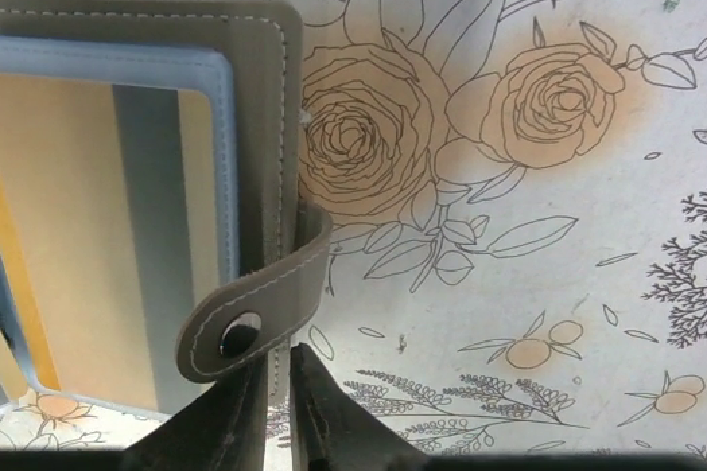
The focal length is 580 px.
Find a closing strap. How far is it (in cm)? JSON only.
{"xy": [268, 302], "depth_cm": 12.1}
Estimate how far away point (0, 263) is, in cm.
14.1
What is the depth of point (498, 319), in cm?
15.0
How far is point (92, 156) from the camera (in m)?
0.118
